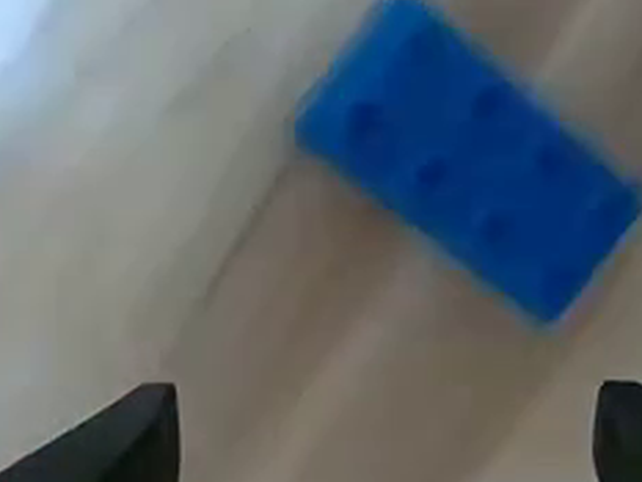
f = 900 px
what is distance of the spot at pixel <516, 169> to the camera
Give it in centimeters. Approx. 16.8 cm
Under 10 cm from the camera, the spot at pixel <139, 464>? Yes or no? Yes
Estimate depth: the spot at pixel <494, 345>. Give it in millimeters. Approx. 196 mm
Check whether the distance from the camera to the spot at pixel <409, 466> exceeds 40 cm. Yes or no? No
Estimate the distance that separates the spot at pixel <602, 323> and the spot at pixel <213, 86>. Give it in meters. Approx. 0.100 m
